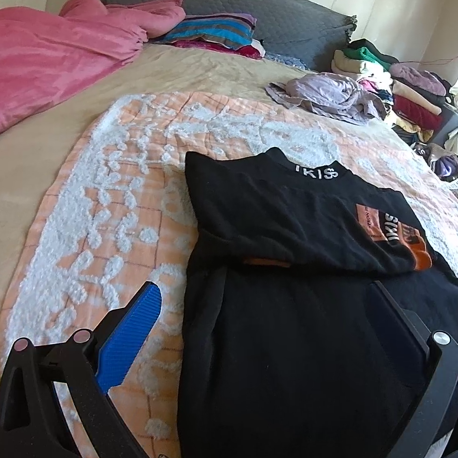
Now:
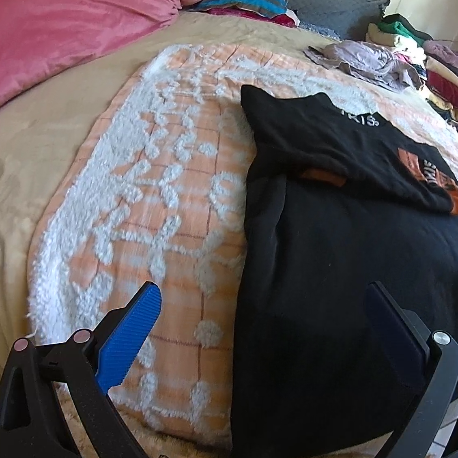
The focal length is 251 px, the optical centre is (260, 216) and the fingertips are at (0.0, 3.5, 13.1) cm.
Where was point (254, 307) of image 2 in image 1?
[192, 415]
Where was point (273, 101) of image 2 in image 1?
[219, 168]
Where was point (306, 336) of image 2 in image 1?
[244, 435]
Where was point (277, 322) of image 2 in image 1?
[214, 426]
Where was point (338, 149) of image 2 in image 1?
[286, 227]
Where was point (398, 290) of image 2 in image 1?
[348, 381]
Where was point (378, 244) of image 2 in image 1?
[323, 333]
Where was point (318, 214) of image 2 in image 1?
[258, 310]
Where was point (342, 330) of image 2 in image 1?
[281, 426]
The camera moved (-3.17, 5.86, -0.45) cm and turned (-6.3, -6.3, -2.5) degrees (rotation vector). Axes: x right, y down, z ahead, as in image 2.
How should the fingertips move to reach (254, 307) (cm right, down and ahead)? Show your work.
Same point in image 1: (192, 415)
Lens distortion: too large to triangulate
Estimated depth: about 14.2 cm
Right of the camera: about -0.3 cm
Down from the camera: about 5.4 cm
Offset = (right, down, depth) - fingertips = (-0.3, 5.4, 14.2) - (0.0, 3.5, 13.1) = (-0.3, 1.9, 1.1) cm
Between the fingers? no
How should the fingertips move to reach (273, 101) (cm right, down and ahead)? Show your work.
Same point in image 1: (219, 168)
Lens distortion: too large to triangulate
Estimated depth: about 30.1 cm
Right of the camera: about 1.7 cm
Down from the camera: about -15.0 cm
Offset = (right, down, depth) - fingertips = (1.7, -15.0, 30.1) - (0.0, 3.5, 13.1) = (1.7, -18.5, 17.0) cm
Between the fingers? no
